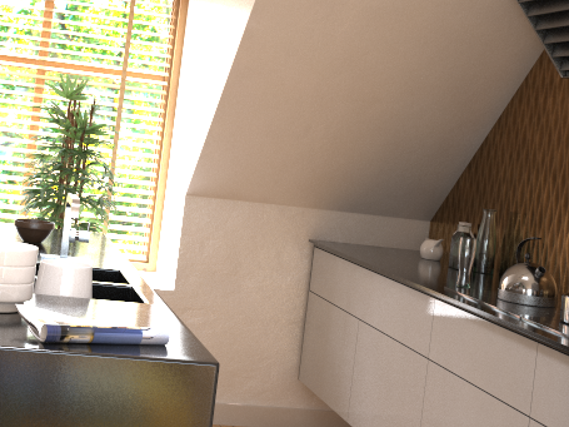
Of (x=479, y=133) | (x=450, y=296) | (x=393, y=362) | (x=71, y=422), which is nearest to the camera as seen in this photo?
(x=71, y=422)

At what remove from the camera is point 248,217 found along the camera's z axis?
541 cm

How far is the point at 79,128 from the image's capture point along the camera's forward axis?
5.27 metres

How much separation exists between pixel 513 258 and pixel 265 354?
1377mm

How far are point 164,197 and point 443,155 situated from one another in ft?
5.10

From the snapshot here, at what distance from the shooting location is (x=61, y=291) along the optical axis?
2.92 m

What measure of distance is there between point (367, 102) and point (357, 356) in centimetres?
108

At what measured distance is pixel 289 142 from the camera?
5040 mm

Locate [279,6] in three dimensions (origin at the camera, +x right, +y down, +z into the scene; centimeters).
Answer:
(-2, -81, 433)

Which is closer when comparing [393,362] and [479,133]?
[393,362]

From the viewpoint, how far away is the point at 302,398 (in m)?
5.56

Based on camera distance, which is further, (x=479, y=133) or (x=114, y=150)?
(x=114, y=150)

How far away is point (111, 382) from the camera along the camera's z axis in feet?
7.37

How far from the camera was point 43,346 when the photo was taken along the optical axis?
2238mm

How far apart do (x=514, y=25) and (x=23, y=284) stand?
8.75 ft

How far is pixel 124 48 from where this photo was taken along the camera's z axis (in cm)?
585

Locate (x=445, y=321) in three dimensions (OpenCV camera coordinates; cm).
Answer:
(55, 36, 390)

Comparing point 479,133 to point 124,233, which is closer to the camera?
point 479,133

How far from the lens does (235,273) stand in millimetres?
5417

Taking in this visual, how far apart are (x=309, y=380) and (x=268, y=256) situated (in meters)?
0.62

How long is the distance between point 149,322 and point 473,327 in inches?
54.7

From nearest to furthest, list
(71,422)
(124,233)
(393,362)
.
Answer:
1. (71,422)
2. (393,362)
3. (124,233)

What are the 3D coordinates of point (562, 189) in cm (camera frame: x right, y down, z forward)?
(108, -10, 441)
